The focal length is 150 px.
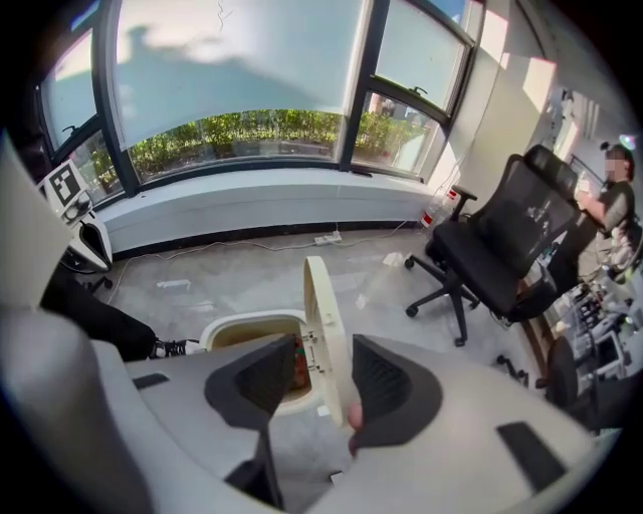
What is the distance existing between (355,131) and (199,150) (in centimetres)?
106.2

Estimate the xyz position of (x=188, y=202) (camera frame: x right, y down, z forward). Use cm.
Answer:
(-76.5, -32.4, 65.7)

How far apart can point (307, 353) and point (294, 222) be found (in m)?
0.842

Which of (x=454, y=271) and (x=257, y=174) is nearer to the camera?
(x=454, y=271)

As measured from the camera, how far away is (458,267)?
50.0 centimetres

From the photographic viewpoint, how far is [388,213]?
1118mm

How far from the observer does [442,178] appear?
1.034m

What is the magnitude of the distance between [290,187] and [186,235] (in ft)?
2.522

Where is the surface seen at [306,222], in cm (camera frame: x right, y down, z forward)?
(-11.1, -25.2, 100.8)

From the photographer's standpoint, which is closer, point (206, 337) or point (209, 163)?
point (206, 337)

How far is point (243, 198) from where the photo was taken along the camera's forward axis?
0.760 m

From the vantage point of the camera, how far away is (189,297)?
2.177 feet

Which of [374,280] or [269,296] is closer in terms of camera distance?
[269,296]

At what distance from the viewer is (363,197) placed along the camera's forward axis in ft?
3.132

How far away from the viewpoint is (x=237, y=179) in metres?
0.773

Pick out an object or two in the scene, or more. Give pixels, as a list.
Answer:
- lid (323, 296)

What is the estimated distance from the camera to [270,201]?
0.824 metres

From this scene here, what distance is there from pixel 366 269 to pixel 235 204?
0.882 m
